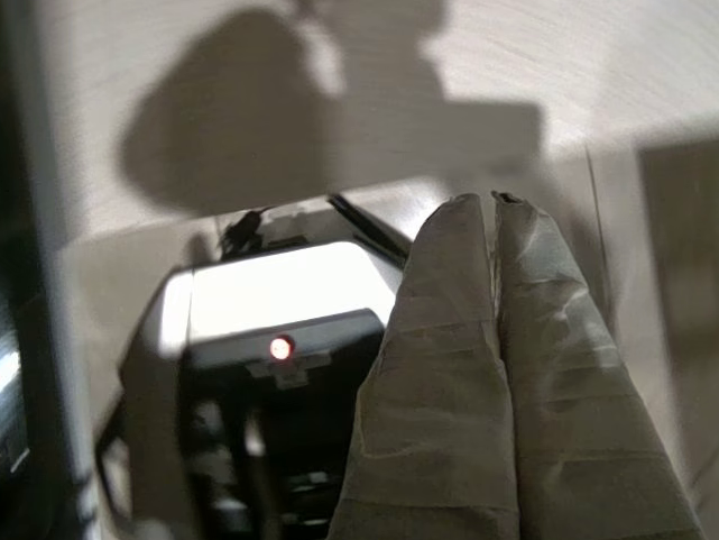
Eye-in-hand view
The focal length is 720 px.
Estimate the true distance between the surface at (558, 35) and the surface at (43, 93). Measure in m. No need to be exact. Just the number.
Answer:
0.22
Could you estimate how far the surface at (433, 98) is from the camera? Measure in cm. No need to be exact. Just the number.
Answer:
30
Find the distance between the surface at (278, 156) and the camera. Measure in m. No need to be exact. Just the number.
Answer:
0.31
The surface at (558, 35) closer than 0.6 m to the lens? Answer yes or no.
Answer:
Yes
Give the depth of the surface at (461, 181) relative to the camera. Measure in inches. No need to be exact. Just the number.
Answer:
12
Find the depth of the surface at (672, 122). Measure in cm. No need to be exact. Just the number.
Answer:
29
